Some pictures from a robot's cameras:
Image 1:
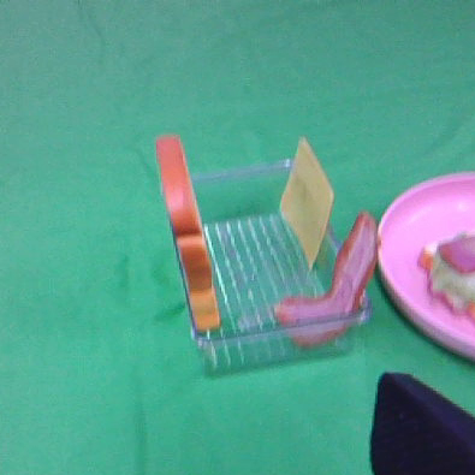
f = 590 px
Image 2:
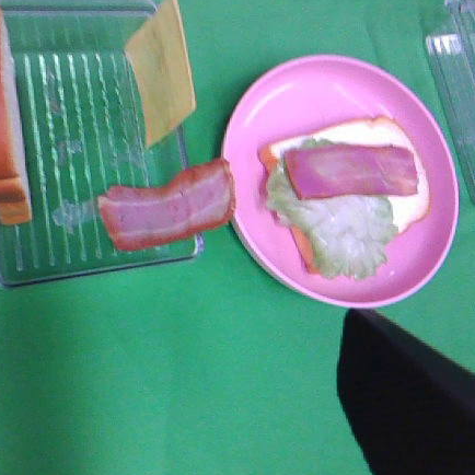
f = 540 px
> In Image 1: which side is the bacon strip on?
right
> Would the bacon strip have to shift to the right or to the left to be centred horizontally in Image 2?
right
